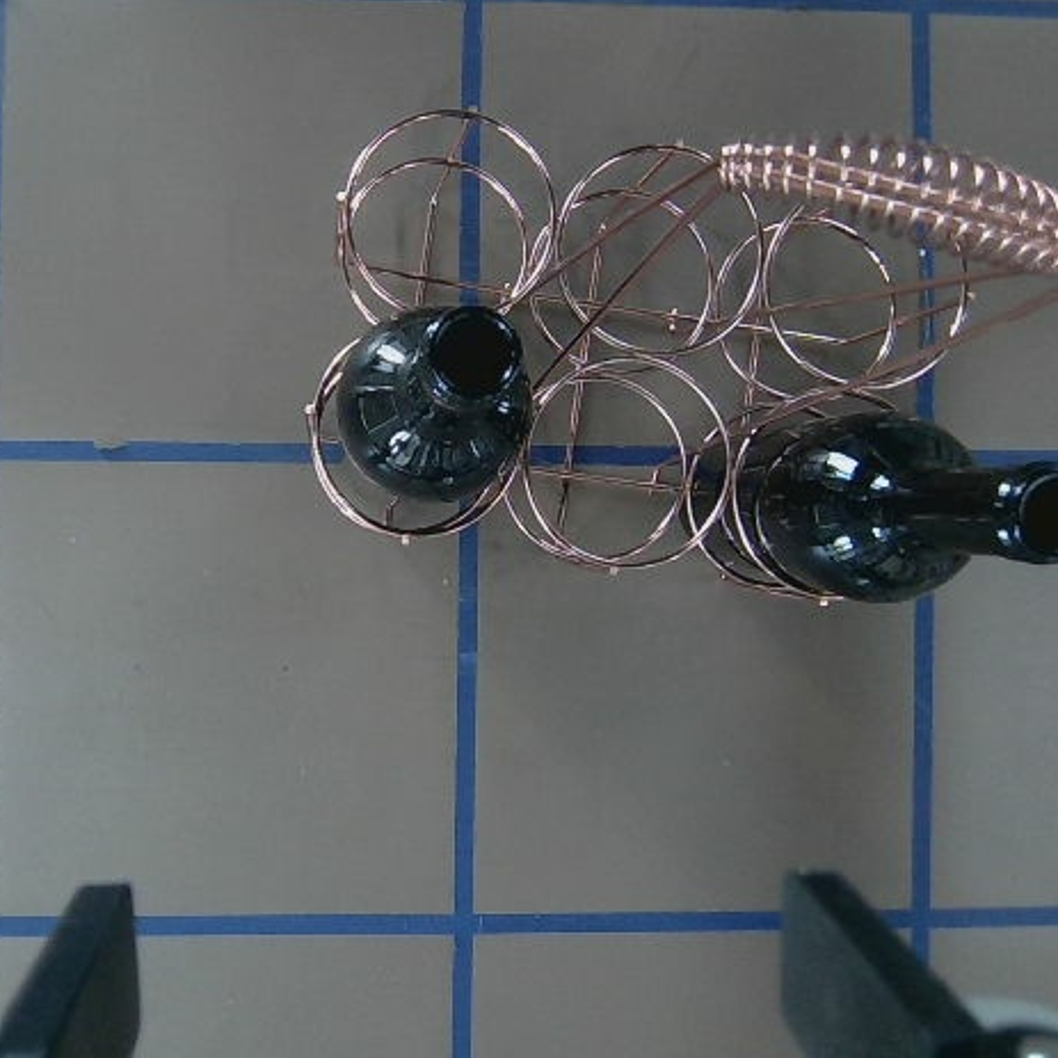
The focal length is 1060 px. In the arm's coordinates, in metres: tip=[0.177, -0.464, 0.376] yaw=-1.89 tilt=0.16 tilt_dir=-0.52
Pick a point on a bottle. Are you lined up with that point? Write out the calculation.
Bottle: at (437, 385)
Spot straight below the gripper: (378, 671)
Error right in the image ~ 0.011 m
Error up in the image ~ 0.101 m
Image right, in the arm's axes = (cos(yaw), sin(yaw)) = (cos(-1.89), sin(-1.89)) = (-0.314, -0.949)
Image up, in the arm's axes = (-sin(yaw), cos(yaw)) = (0.949, -0.314)
Move = error right * image right + error up * image up = 0.011 * (-0.314, -0.949) + 0.101 * (0.949, -0.314) = (0.092, -0.042) m
Target = tip + move = (0.177, -0.464) + (0.092, -0.042) = (0.269, -0.506) m
Distance to move = sqrt(0.092**2 + (-0.042)**2) = 0.101 m
Lined up (within 0.02 m)? 0.101 >= 0.02, so no
